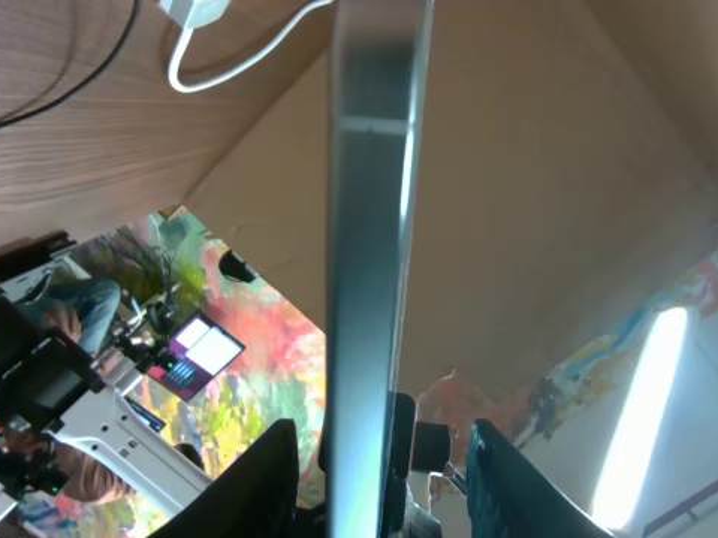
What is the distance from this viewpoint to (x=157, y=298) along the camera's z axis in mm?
2393

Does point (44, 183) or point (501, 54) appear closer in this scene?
point (44, 183)

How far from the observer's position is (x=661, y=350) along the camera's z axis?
226.3 cm

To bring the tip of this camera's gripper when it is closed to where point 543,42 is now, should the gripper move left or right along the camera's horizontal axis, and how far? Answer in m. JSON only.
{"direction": "right", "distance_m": 0.300}

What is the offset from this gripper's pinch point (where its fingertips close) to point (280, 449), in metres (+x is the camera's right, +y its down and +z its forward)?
(-0.017, -0.005, -0.016)

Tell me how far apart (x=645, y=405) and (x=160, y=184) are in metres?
2.41

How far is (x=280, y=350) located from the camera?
2.71 m

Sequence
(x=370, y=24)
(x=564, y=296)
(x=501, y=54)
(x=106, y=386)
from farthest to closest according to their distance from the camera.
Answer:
(x=564, y=296)
(x=501, y=54)
(x=106, y=386)
(x=370, y=24)

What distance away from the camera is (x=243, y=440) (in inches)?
116.32

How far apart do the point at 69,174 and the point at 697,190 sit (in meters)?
0.94

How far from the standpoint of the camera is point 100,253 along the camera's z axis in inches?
94.72

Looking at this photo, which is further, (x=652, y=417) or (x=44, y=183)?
(x=652, y=417)

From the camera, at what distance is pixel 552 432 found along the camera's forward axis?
2557mm

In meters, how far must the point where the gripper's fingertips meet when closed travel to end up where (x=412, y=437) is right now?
0.14

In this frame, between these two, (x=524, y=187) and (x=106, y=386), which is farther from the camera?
(x=524, y=187)

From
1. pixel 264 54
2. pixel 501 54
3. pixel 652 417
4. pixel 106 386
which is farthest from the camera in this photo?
pixel 652 417

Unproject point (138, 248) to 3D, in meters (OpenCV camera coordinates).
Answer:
(-1.082, -0.099, 2.451)

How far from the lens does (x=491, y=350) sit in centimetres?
101.7

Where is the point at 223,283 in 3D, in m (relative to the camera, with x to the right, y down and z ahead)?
(-0.703, 0.075, 2.584)

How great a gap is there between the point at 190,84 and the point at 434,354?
729mm

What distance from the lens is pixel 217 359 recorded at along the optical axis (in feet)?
8.49

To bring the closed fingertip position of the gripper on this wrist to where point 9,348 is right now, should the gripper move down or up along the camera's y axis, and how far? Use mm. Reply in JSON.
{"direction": "down", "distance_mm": 43}

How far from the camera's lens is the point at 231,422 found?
9.537 feet

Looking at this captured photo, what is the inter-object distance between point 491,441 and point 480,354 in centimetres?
98.7

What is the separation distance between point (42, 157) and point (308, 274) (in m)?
0.61

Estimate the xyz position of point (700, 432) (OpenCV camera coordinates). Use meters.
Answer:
(1.691, 0.811, 2.276)

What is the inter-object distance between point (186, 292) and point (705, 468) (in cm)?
276.9
